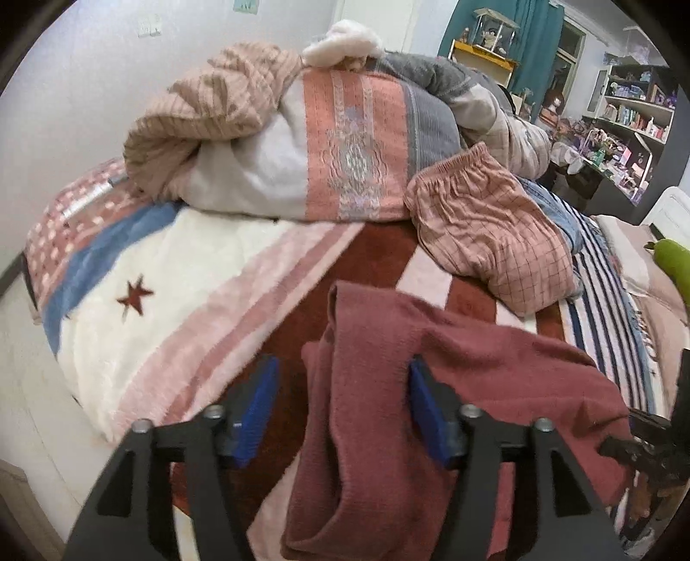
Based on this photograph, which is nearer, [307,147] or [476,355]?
[476,355]

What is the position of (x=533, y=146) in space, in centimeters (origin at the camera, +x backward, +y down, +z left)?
(-70.4, -55.3, -73.2)

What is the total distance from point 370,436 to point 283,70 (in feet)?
1.39

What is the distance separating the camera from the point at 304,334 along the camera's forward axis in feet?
0.75

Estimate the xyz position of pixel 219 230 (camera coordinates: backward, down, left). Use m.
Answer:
(-0.290, -0.074, 0.150)

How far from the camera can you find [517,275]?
28.5 centimetres

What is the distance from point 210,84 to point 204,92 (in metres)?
0.01

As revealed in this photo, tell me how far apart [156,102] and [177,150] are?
3.32 inches

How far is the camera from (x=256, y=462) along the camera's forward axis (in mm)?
155

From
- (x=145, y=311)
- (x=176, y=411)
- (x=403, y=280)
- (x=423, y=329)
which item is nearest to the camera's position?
(x=423, y=329)

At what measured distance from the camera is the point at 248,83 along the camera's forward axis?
23.8 centimetres

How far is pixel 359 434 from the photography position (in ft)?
0.30

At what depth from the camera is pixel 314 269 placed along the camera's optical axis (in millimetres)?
282

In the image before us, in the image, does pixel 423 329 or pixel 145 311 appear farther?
pixel 145 311

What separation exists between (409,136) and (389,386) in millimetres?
373

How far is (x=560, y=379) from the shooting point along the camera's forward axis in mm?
148

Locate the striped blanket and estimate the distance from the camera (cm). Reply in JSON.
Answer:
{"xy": [207, 276], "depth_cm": 24.1}

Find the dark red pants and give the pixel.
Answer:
(453, 380)

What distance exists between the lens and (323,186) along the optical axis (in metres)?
0.32
